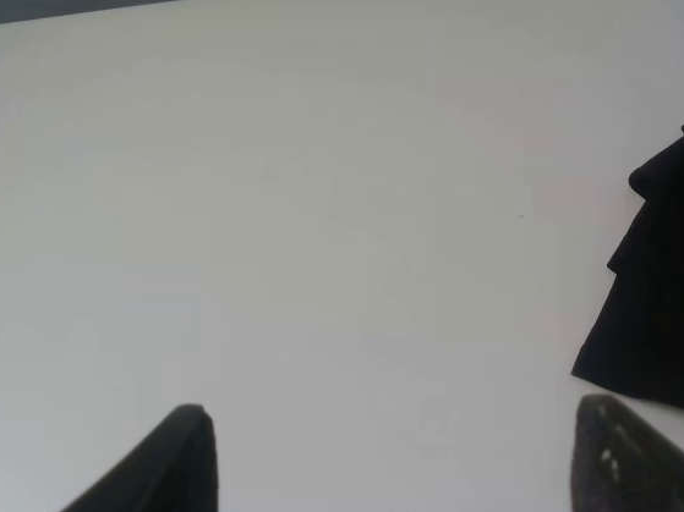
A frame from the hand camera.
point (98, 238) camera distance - 49.2 cm
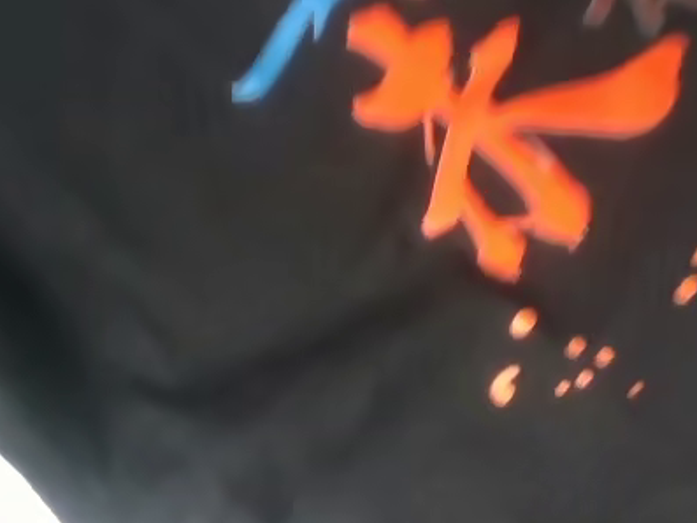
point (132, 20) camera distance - 25.4 cm
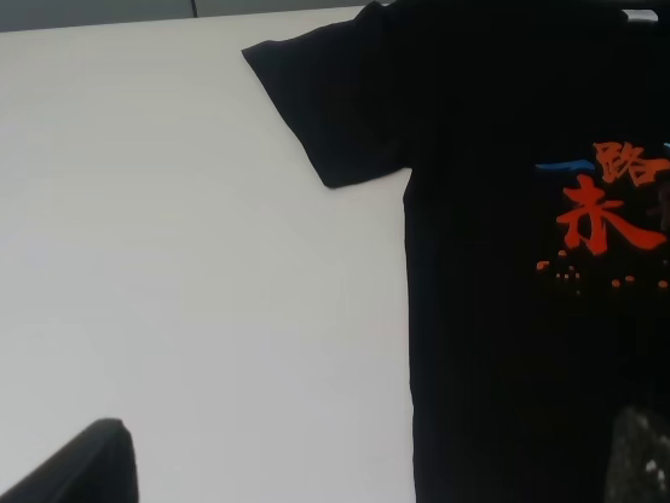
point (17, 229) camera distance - 50.1 cm
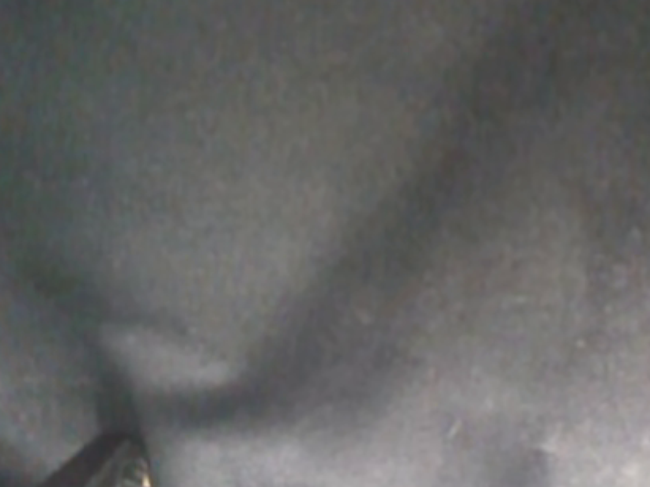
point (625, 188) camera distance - 10.3 cm
